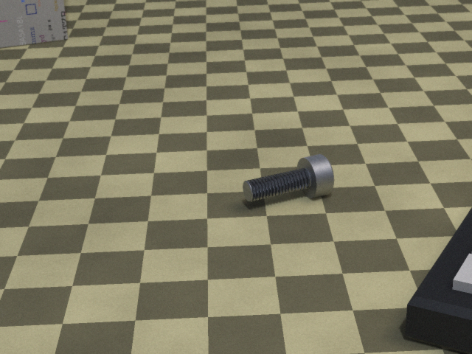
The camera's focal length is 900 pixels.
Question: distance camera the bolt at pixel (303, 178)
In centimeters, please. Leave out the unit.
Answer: 32.3

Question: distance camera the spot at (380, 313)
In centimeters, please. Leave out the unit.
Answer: 25.9

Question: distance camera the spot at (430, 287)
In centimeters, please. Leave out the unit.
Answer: 24.4

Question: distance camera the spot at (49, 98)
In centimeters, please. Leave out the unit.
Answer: 44.3

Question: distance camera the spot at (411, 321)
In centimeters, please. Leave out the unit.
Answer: 24.2

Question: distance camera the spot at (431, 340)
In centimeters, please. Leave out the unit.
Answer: 24.1

